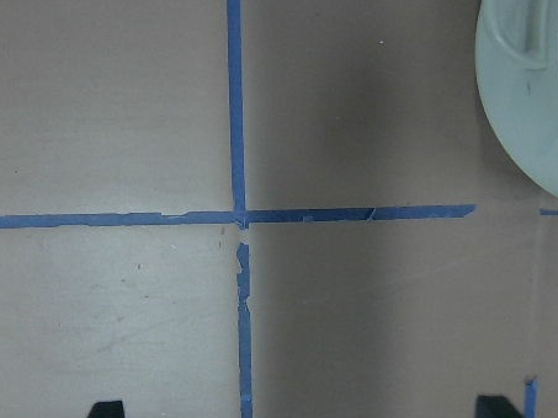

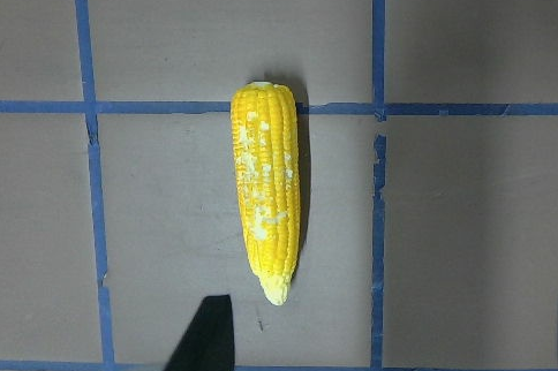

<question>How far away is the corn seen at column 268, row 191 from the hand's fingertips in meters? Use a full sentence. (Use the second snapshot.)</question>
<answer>The separation between the fingertips and the corn seen at column 268, row 191 measures 0.253 m.</answer>
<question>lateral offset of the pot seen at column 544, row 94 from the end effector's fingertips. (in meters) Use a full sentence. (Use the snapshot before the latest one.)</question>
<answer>Centering the tool tip on the pot seen at column 544, row 94 calls for a sideways translation of 0.157 m right.</answer>
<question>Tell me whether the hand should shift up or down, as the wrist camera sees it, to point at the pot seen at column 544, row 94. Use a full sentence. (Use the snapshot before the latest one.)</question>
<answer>As shown by the wrist cam, the gripper reaches the pot seen at column 544, row 94 in aim by moving up.</answer>
